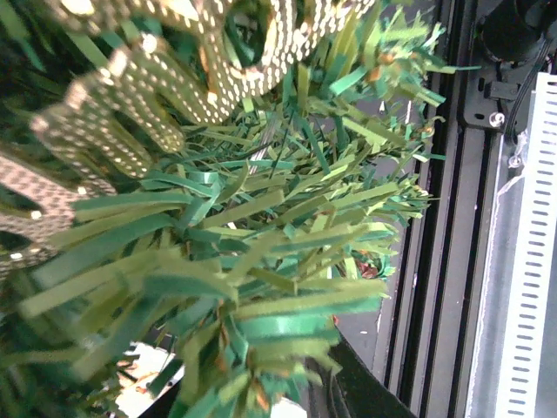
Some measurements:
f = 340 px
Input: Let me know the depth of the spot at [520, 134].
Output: Around 14.2 in.
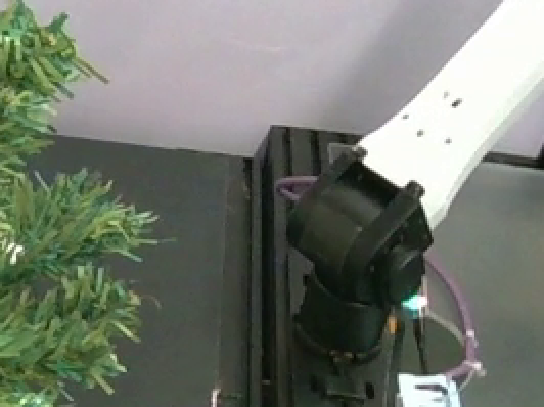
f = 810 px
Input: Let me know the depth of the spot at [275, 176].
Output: Around 31.5 in.
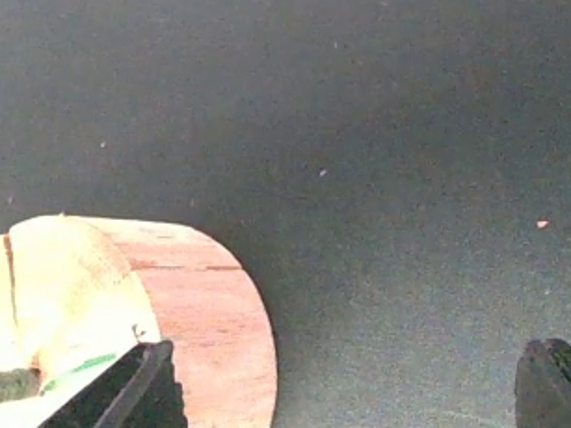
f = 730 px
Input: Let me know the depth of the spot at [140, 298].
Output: Around 7.5 in.
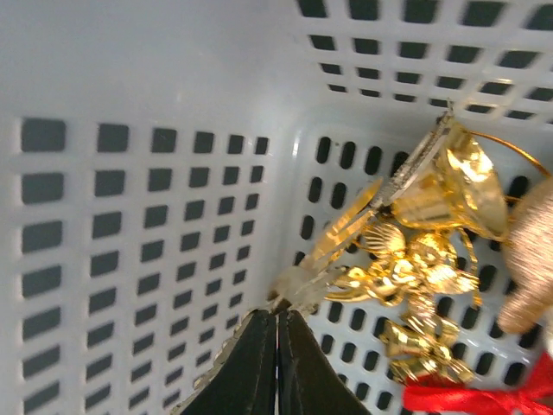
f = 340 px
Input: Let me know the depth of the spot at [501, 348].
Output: Around 4.7 in.
